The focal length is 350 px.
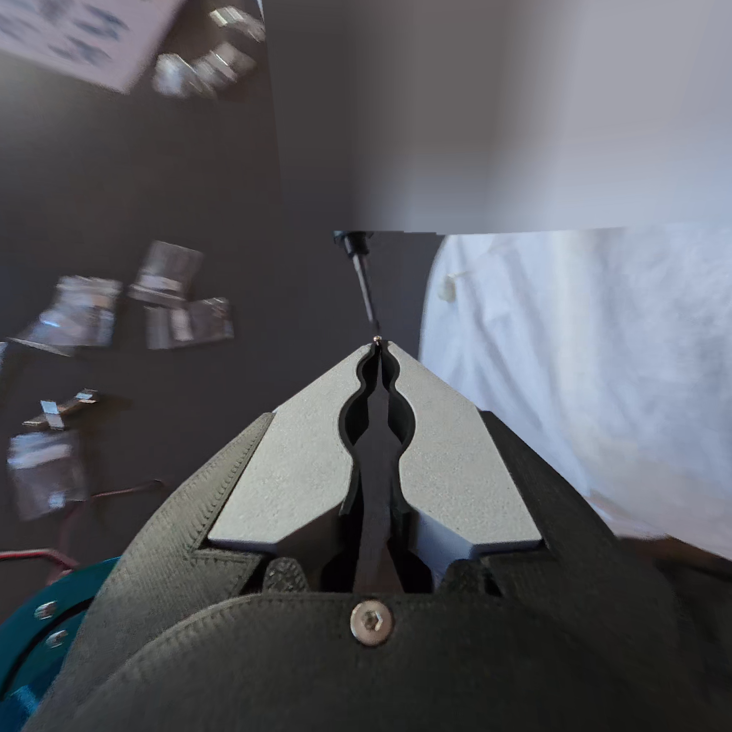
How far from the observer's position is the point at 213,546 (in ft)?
0.211

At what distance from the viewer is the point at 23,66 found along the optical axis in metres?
0.392

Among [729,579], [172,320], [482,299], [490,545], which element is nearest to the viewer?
[490,545]

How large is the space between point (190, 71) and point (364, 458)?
17.84 inches

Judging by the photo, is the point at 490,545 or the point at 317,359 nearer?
the point at 490,545

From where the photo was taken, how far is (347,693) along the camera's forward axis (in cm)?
4.2

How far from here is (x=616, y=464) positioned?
179mm

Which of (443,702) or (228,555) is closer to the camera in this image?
(443,702)

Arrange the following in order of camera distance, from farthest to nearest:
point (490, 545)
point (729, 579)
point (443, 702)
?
point (729, 579), point (490, 545), point (443, 702)

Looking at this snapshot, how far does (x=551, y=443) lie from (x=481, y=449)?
164mm

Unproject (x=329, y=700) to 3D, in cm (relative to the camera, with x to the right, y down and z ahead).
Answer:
(-0.4, 4.1, 4.2)

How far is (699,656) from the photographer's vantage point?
45.16 inches

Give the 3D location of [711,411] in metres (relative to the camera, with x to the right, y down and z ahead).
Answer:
(0.147, 0.020, 0.141)

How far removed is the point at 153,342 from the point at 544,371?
0.992 feet

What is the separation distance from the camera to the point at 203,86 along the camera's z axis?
405 millimetres

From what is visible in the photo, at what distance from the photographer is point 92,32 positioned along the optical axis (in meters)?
0.415

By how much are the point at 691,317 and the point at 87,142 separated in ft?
1.674

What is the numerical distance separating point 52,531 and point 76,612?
0.106m

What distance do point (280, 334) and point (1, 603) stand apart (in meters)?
0.258

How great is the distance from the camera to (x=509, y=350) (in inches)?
9.10

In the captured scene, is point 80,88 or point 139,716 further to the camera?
point 80,88

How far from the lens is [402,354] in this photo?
12.3 centimetres

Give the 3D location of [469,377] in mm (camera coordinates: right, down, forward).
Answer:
(79, 9, 261)
